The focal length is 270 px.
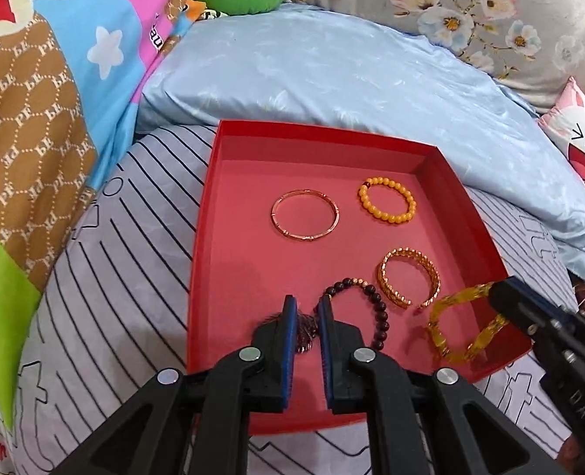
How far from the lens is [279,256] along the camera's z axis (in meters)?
0.211

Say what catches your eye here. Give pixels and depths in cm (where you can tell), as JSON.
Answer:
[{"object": "red cardboard tray", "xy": [237, 194], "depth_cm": 23.9}, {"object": "striped lilac bedsheet", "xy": [101, 298], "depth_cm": 16.3}, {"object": "translucent yellow beaded bracelet", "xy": [463, 325]}]

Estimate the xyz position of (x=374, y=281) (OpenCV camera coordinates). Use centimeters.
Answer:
(6.6, 3.6, 20.9)

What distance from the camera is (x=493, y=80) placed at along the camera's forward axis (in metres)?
0.739

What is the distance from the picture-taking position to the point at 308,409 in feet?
0.486

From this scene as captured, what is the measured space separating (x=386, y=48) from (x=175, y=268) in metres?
0.752

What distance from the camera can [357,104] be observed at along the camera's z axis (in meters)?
0.310

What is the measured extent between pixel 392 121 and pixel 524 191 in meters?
0.257

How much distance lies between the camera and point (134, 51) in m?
0.233

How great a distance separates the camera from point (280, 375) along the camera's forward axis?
6.8 cm

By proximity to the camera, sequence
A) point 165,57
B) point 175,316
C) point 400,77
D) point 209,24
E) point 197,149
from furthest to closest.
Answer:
point 209,24 → point 400,77 → point 165,57 → point 197,149 → point 175,316

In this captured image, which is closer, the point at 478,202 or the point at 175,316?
the point at 175,316

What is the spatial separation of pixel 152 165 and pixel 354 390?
0.272 meters

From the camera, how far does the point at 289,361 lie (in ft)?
0.246

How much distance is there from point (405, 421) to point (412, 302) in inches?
6.89

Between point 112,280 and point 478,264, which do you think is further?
point 478,264

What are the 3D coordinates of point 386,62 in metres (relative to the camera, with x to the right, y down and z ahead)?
(0.205, -0.390, 0.477)

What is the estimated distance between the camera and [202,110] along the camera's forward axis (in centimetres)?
28.5
